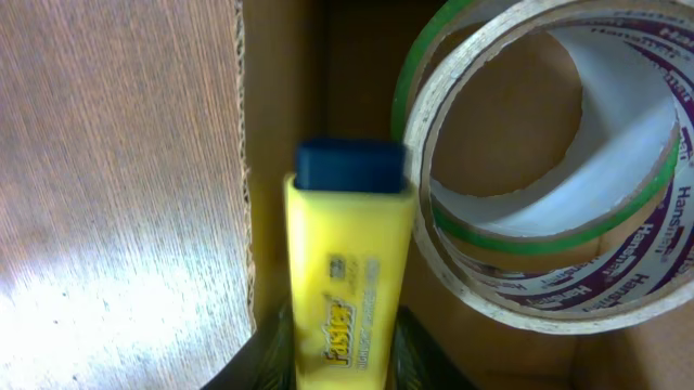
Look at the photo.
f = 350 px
What is the vertical displacement of the yellow highlighter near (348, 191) from the gripper axis in the tool frame in cm? Answer in JSON. Positive means down.
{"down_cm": -4.3}

The yellow highlighter — depth in cm? Answer in JSON.
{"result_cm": 6.7}

